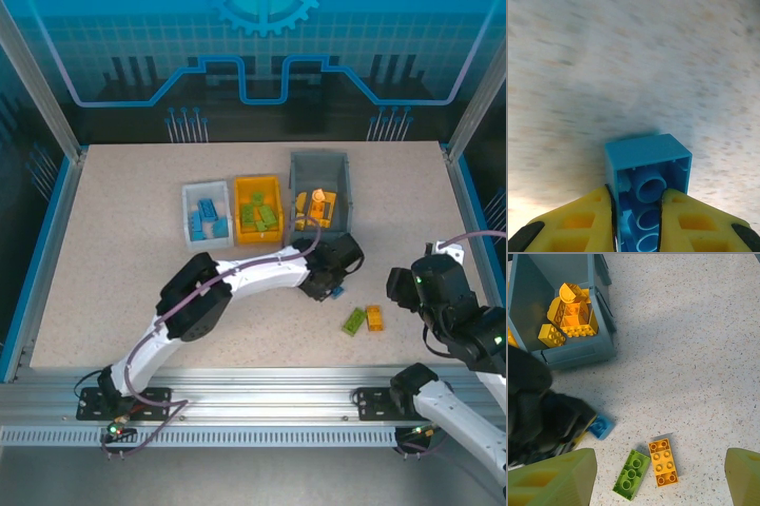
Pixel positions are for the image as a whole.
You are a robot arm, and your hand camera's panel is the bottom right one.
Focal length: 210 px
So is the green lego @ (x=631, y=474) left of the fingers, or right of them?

left

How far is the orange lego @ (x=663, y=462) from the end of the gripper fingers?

223mm

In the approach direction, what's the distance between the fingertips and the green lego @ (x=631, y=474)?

142mm

